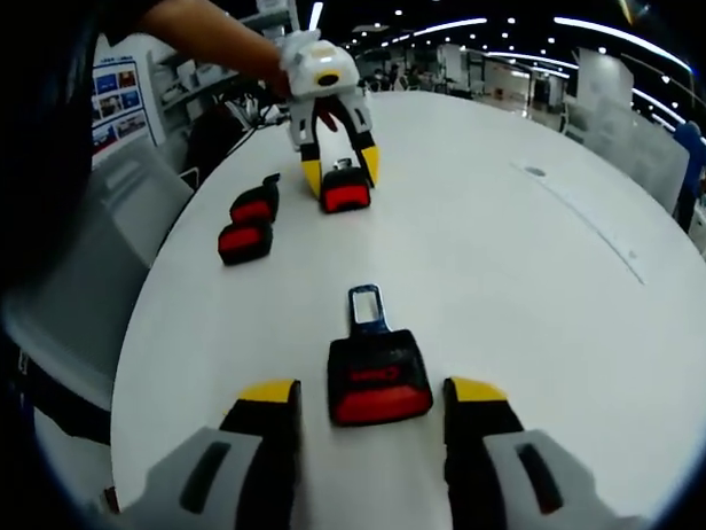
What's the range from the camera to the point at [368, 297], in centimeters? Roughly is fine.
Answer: I'd say 17 centimeters.
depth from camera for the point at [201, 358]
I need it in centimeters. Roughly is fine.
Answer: 15 centimeters from the camera.
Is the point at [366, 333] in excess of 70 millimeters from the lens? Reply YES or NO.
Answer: YES.
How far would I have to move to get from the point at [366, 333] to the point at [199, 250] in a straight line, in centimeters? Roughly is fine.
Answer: It's about 23 centimeters.
